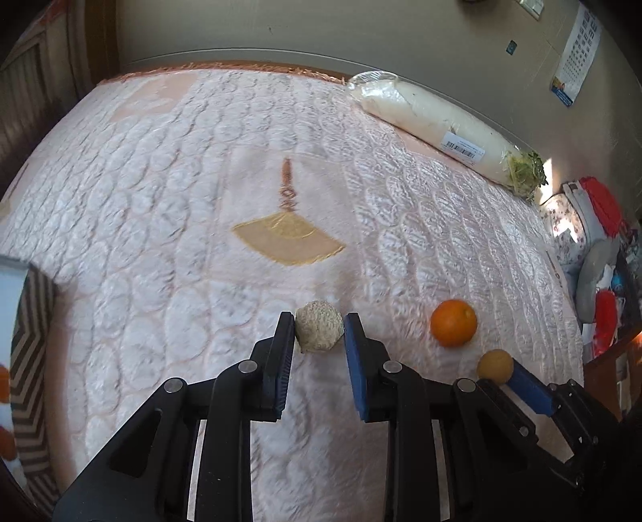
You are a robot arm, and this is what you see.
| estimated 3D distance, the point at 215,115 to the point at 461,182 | 29.9 cm |
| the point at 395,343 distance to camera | 14.7 cm |
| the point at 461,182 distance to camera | 25.8 cm |
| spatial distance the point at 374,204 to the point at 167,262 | 16.4 cm |
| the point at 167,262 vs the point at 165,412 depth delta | 8.4 cm |
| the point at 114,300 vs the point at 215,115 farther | the point at 215,115 |
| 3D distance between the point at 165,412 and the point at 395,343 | 13.4 cm |
